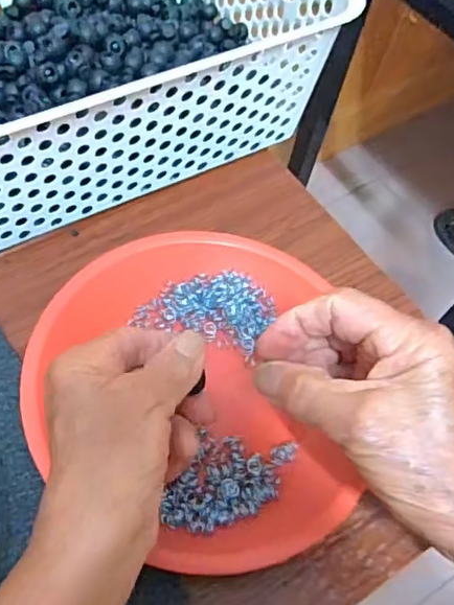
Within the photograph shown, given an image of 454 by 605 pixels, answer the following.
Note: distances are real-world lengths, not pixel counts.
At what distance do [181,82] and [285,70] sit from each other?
8.1 cm

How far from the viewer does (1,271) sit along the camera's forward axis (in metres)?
0.377

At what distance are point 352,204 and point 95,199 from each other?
823 millimetres

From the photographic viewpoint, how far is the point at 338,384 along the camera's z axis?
0.251 meters

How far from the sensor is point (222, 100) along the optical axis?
0.371 meters

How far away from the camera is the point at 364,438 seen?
0.236 meters

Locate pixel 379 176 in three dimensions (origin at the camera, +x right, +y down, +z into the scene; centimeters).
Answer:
(30.8, -25.9, 124.3)

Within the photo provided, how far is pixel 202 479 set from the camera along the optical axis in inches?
12.49

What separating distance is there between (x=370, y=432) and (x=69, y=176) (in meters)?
0.229

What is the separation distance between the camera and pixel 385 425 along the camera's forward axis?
0.775ft

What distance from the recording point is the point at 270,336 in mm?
277

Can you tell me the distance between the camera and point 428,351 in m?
0.243

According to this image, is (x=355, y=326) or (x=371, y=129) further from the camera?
(x=371, y=129)

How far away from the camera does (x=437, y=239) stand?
3.773 feet

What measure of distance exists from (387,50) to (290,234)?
74.1cm

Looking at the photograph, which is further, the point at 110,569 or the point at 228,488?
the point at 228,488

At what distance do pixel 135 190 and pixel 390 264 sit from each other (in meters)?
0.826

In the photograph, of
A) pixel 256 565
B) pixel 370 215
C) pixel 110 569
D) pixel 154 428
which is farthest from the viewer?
pixel 370 215

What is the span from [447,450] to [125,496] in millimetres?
124

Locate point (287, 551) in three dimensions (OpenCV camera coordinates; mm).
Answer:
(29, 124, 294)

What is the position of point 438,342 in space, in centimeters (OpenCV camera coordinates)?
(8.4, 1.6, 24.5)

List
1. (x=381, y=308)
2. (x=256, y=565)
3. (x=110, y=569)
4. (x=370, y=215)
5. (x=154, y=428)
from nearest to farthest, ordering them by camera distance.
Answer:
(x=110, y=569)
(x=154, y=428)
(x=381, y=308)
(x=256, y=565)
(x=370, y=215)
